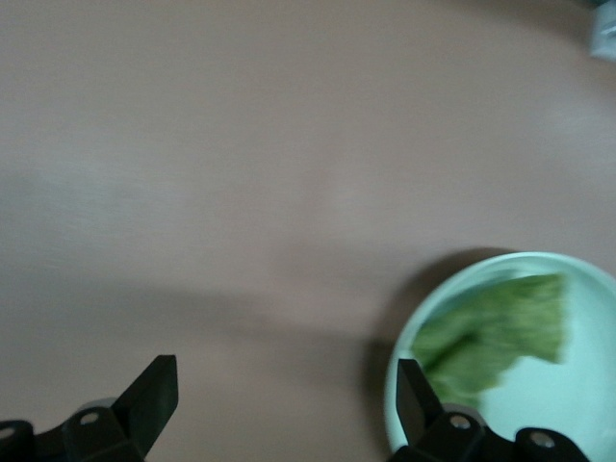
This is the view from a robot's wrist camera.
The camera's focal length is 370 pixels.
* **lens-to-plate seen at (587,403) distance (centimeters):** 30
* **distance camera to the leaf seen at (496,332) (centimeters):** 28
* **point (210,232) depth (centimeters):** 27
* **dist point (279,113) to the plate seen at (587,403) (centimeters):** 33
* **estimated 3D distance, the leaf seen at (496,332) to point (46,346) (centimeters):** 32
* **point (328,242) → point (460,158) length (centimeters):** 12
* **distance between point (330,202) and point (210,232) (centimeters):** 9
